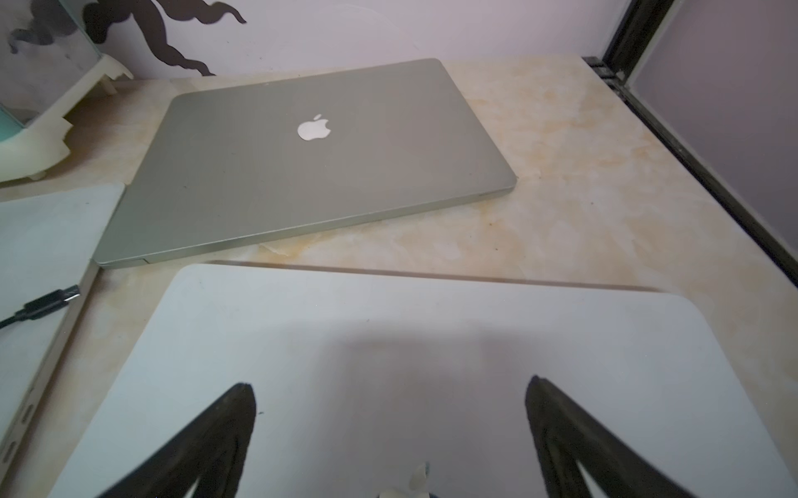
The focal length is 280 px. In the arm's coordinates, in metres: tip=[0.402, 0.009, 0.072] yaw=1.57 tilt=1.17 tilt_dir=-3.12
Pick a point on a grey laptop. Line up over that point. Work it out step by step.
Grey laptop: pixel (311, 181)
Spot straight below the gripper: (397, 426)
Gap right in the picture ≈ -0.070 m
Gap up in the picture ≈ 0.159 m
Picture right, in the arm's axes = (cos(yaw), sin(yaw)) = (cos(1.57), sin(1.57)) = (0.001, 1.000)
Picture up, in the arm's axes = (-sin(yaw), cos(yaw)) = (-1.000, 0.001)
Move = gap right × picture right + gap up × picture up = -0.070 × (0.001, 1.000) + 0.159 × (-1.000, 0.001) = (-0.159, -0.070) m
Target = tip + move = (0.402, 0.009) + (-0.159, -0.070) = (0.243, -0.061) m
Distance to move = √((-0.159)² + (-0.070)²) = 0.174 m
Lined up before moving (within 0.02 m)? 0.174 ≥ 0.02, so no
